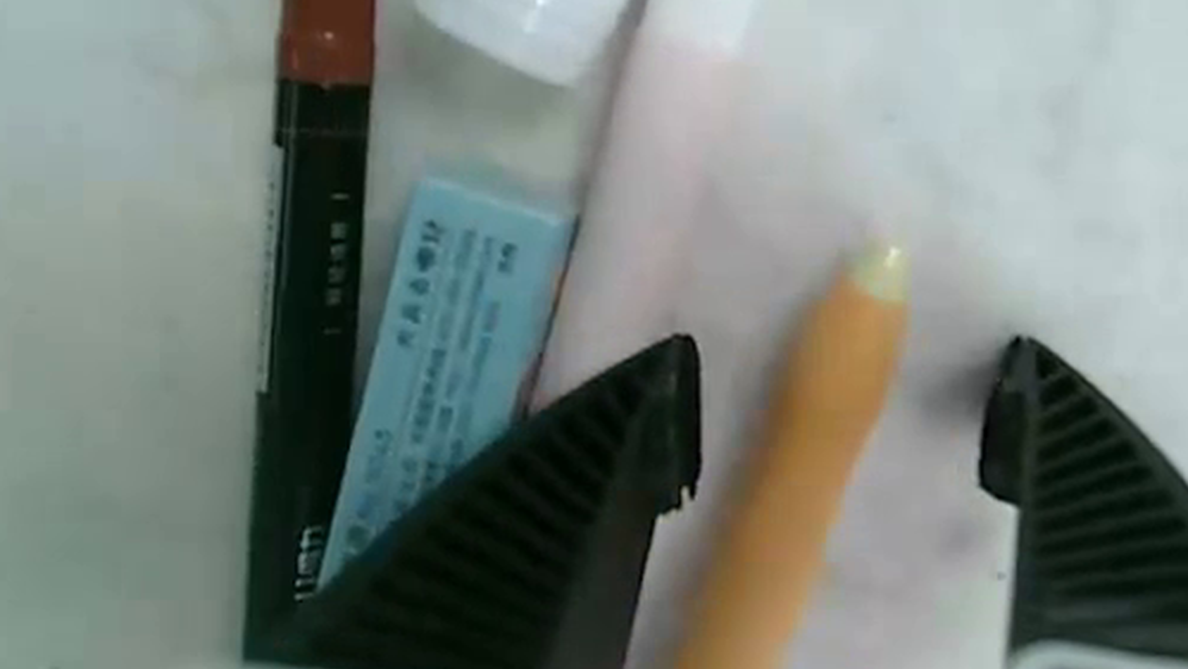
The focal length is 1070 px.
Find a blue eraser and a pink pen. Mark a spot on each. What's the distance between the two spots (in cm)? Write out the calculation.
Blue eraser: pixel (444, 339), depth ≈ 13.3 cm
Pink pen: pixel (651, 148), depth ≈ 13.3 cm
Offset across the image ≈ 3.5 cm
Depth offset = 13.3 − 13.3 = 0.0 cm
Distance = √(offset across the image² + depth offset²) = √(3.5² + 0.0²) = 3.5 cm
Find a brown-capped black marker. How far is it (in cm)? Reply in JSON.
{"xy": [303, 244], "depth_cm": 13.5}
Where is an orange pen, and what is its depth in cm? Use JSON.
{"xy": [791, 479], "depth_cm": 13.9}
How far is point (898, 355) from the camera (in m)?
0.14
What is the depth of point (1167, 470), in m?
0.10
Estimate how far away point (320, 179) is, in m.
0.13
